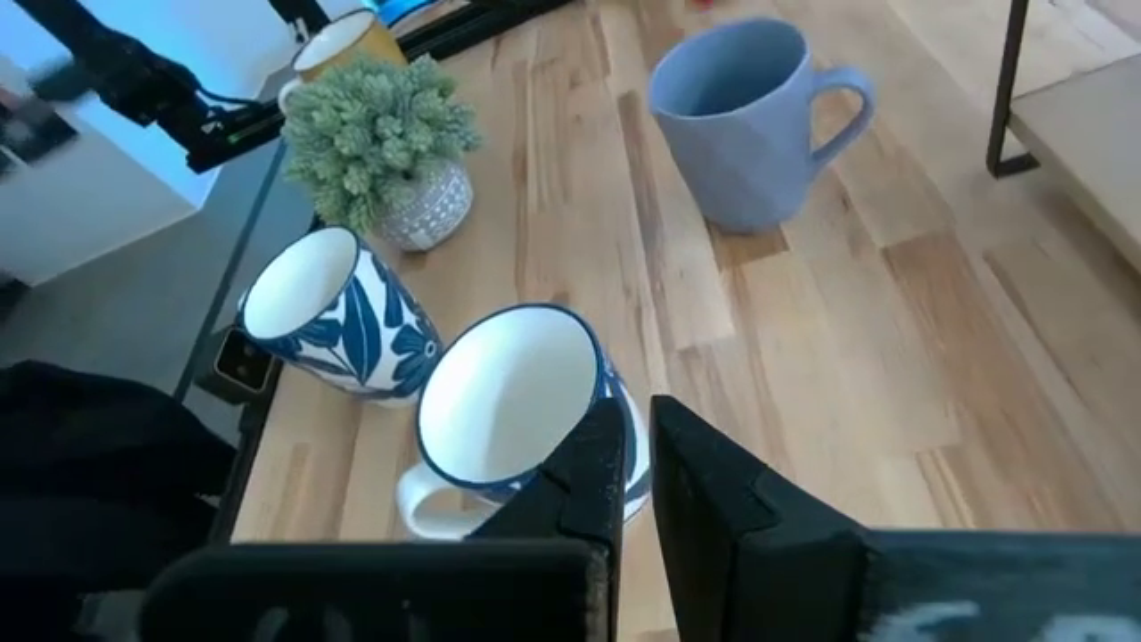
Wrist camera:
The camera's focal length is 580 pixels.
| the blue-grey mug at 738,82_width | 4.5 inches. |
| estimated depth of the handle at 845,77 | 11.6 inches. |
